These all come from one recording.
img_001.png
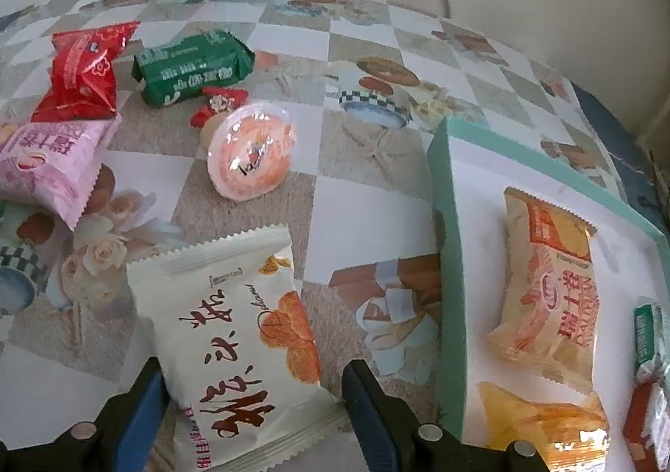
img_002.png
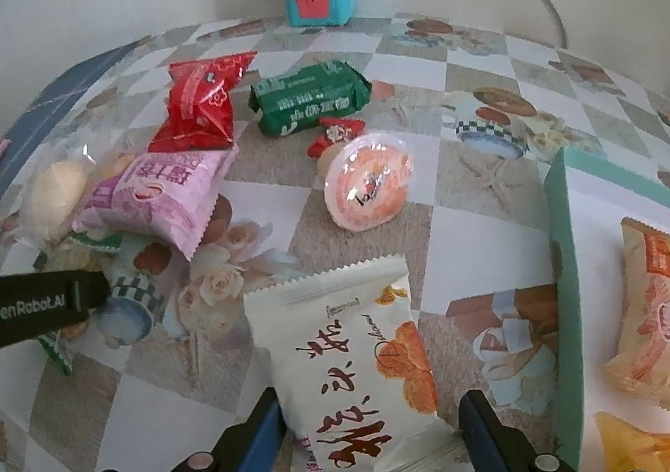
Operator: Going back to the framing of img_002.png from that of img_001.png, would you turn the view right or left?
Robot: left
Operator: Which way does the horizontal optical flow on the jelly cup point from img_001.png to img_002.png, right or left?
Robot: right
